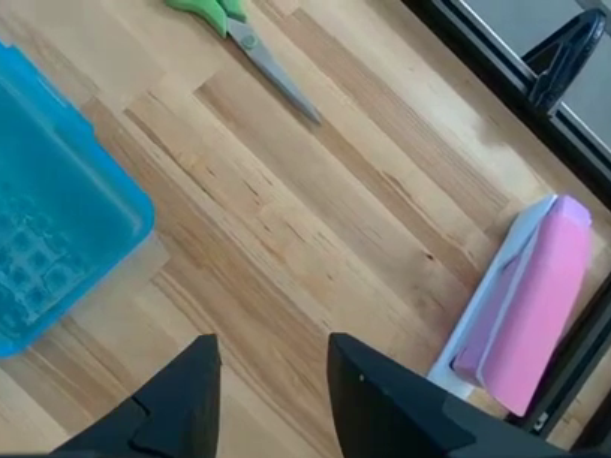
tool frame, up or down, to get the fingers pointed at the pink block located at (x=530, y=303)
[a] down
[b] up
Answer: [a]
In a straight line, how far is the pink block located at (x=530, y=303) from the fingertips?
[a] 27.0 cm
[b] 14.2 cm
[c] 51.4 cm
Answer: [a]
